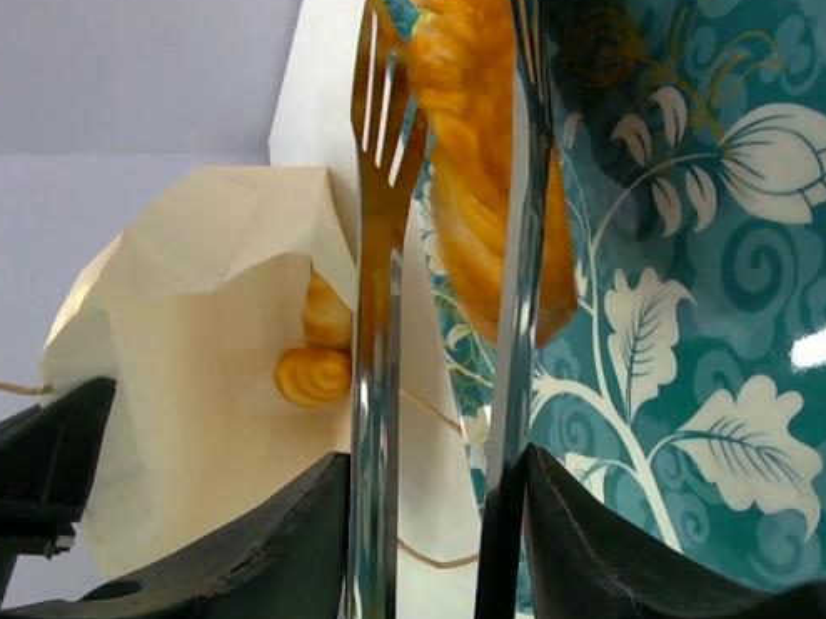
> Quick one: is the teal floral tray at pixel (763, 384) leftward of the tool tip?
no
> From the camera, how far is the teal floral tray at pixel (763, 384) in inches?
about 7.7 in
